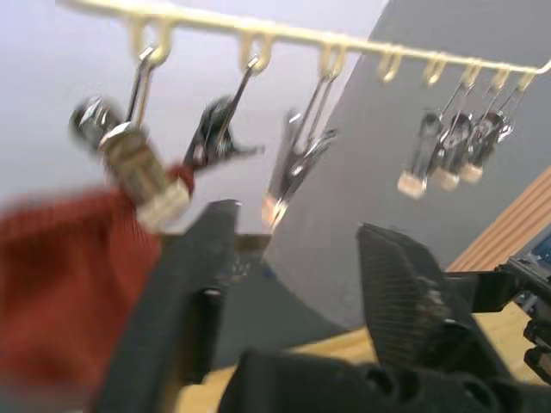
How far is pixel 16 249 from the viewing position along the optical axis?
121 mm

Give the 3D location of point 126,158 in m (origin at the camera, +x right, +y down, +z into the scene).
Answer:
(-0.054, -0.017, 0.120)

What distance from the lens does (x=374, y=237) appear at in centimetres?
9.7

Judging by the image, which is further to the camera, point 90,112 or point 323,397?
point 90,112

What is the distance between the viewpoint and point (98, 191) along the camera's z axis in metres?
0.126

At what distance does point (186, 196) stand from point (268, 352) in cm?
8.8

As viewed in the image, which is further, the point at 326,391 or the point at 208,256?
the point at 208,256

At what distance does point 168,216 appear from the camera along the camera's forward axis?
0.128 meters

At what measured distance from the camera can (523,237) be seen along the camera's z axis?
439 millimetres

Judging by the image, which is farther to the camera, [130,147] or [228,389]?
[130,147]

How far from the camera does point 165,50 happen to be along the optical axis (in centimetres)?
13.2

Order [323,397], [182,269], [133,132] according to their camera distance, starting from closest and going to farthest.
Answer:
1. [323,397]
2. [182,269]
3. [133,132]

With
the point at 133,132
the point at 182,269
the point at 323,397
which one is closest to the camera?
the point at 323,397

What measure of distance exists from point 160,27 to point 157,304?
0.344 ft

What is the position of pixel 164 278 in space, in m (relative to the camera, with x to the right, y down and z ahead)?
(-0.024, 0.015, 0.072)

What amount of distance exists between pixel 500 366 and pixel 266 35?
0.470 ft

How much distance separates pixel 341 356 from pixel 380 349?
0.927 ft

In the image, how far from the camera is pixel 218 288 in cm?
7.2

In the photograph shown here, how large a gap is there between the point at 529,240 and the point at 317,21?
27.09 inches

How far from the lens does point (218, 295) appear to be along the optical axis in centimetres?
7.2

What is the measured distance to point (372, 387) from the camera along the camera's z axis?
0.052 meters

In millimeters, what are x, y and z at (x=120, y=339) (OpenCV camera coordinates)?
(-29, 25, 63)
